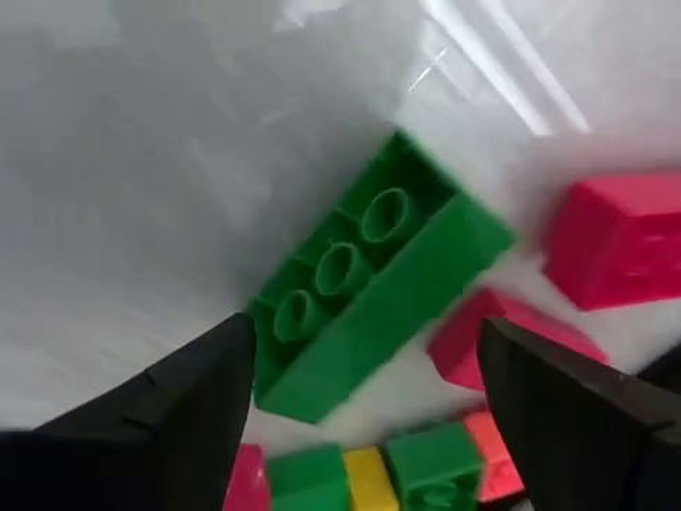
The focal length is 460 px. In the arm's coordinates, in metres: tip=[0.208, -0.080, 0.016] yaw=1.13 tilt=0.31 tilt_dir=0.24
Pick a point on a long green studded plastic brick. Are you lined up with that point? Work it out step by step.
Long green studded plastic brick: pixel (368, 277)
Going straight down, the gripper lands at: (369, 333)
Offset right in the image ≈ -0.002 m
Offset up in the image ≈ 0.019 m
Image right, in the arm's axes = (cos(yaw), sin(yaw)) = (cos(1.13), sin(1.13)) = (0.427, 0.904)
Image up, in the arm's axes = (-sin(yaw), cos(yaw)) = (-0.904, 0.427)
Move = offset right × image right + offset up × image up = -0.002 × (0.427, 0.904) + 0.019 × (-0.904, 0.427) = (-0.018, 0.006) m
Target = tip + move = (0.208, -0.080) + (-0.018, 0.006) = (0.190, -0.074) m
Distance to move = √((-0.018)² + 0.006²) = 0.019 m
Lined up (within 0.02 m)? 0.019 < 0.02, so yes
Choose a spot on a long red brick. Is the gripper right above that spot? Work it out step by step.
Long red brick: pixel (660, 233)
Going straight down, the gripper lands at: (369, 333)
Offset right in the image ≈ 0.076 m
Offset up in the image ≈ 0.017 m
Image right, in the arm's axes = (cos(yaw), sin(yaw)) = (cos(1.13), sin(1.13)) = (0.427, 0.904)
Image up, in the arm's axes = (-sin(yaw), cos(yaw)) = (-0.904, 0.427)
Move = offset right × image right + offset up × image up = 0.076 × (0.427, 0.904) + 0.017 × (-0.904, 0.427) = (0.017, 0.076) m
Target = tip + move = (0.208, -0.080) + (0.017, 0.076) = (0.225, -0.004) m
Distance to move = √(0.017² + 0.076²) = 0.078 m
Lined up (within 0.02 m)? 0.078 ≥ 0.02, so no
